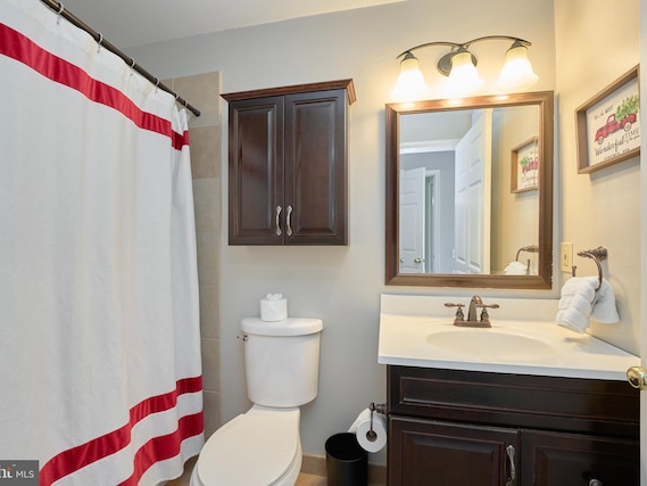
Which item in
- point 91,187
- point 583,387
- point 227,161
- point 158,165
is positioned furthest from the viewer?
point 227,161

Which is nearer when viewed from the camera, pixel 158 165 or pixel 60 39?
pixel 60 39

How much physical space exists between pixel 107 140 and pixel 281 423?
4.27 ft

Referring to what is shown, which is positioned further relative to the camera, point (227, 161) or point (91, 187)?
point (227, 161)

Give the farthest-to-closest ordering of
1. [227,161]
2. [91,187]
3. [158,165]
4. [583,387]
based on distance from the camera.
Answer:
[227,161]
[158,165]
[91,187]
[583,387]

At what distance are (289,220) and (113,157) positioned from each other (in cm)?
72

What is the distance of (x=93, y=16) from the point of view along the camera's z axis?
164 centimetres

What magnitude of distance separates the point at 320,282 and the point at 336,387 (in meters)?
0.54

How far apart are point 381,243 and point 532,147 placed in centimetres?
80

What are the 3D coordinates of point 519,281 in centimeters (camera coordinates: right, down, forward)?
(88, 17, 142)

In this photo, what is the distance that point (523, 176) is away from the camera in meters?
1.43

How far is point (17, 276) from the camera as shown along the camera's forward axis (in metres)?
0.87

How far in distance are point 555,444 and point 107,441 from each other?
1.41 metres

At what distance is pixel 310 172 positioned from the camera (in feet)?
4.80

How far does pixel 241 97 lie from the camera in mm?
1519

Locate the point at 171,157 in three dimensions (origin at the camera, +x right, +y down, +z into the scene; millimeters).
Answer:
(-716, -401, 1485)

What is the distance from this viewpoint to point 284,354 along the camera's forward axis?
1.48 meters

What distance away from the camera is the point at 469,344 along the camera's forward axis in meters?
1.29

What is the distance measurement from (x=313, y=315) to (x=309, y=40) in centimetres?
142

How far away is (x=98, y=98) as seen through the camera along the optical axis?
1126mm

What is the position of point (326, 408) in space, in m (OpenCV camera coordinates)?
(0.02, 0.84, 1.61)

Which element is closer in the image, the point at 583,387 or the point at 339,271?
the point at 583,387

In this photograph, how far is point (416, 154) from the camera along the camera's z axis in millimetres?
1522
